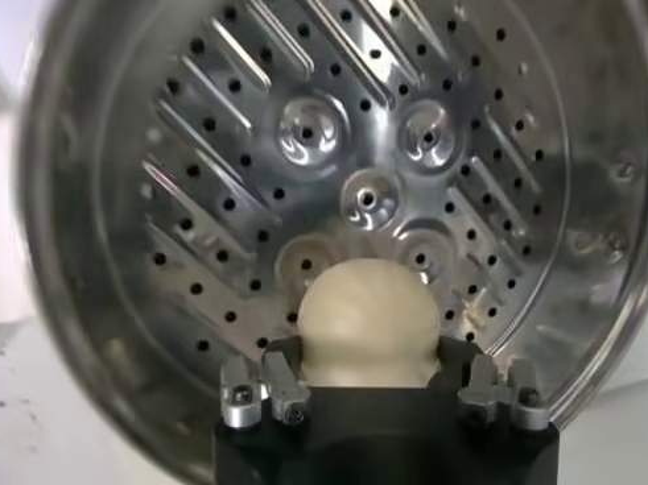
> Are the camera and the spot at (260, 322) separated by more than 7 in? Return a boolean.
True
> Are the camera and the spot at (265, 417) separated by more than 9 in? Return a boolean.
False
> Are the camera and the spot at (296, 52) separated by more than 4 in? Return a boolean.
True
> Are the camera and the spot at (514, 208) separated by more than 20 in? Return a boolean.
False
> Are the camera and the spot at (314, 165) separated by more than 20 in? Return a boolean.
False
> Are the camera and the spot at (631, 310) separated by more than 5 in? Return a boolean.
True
